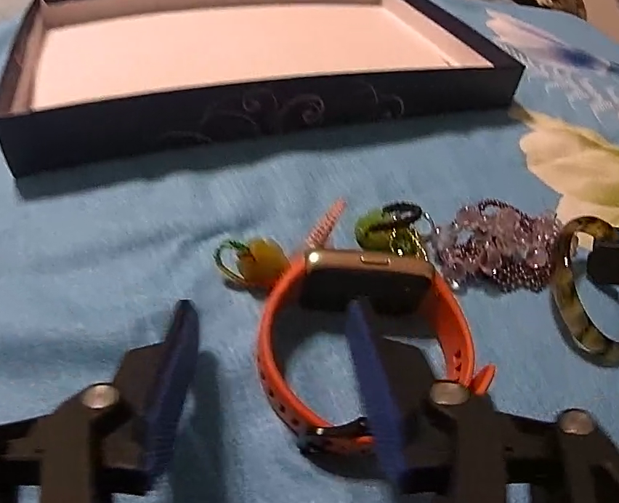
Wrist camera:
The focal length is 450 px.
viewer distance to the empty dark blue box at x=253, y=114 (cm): 19.6
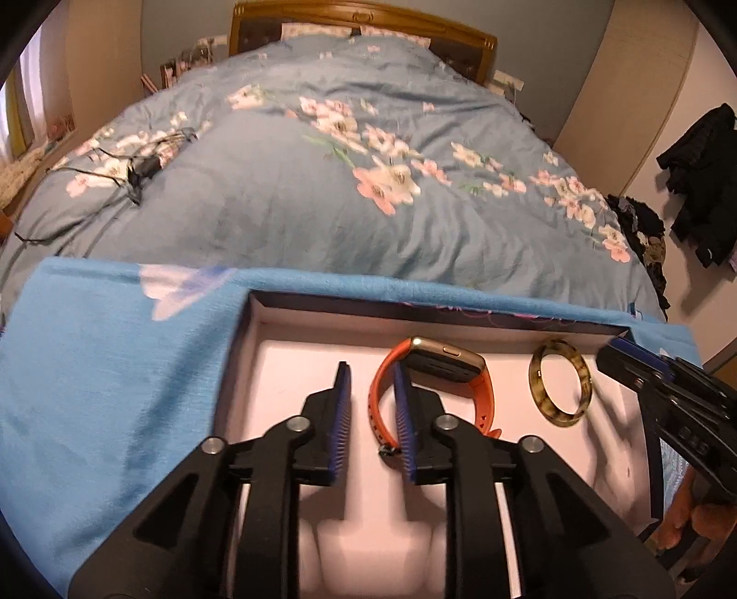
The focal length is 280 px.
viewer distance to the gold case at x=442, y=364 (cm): 13.9
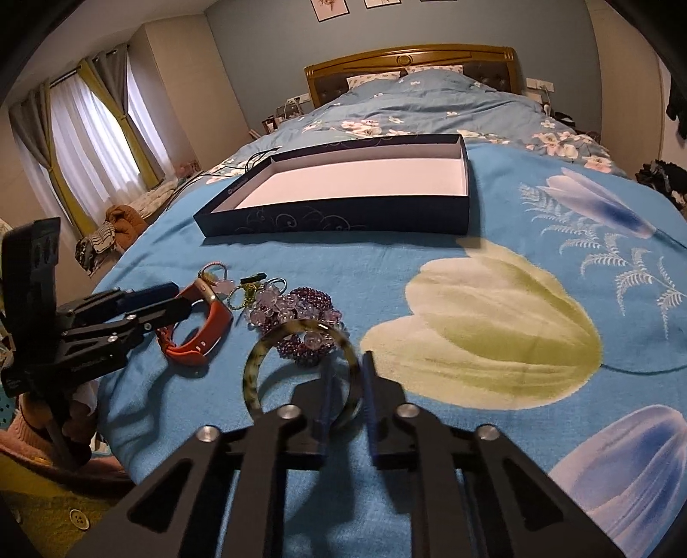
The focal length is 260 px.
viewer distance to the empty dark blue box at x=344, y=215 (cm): 20.5
